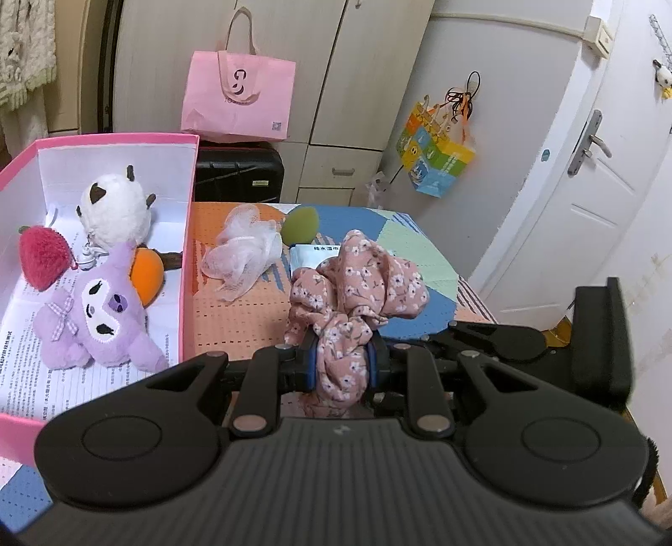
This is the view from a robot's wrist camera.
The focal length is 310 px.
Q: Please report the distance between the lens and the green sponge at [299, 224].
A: 346 millimeters
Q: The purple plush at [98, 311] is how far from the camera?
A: 167 millimeters
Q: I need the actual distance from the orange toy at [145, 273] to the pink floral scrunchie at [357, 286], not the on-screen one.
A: 183 millimeters
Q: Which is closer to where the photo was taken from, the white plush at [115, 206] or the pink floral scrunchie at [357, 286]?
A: The pink floral scrunchie
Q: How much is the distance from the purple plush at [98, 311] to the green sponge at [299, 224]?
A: 229 millimeters
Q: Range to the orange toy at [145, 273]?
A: 218 millimeters
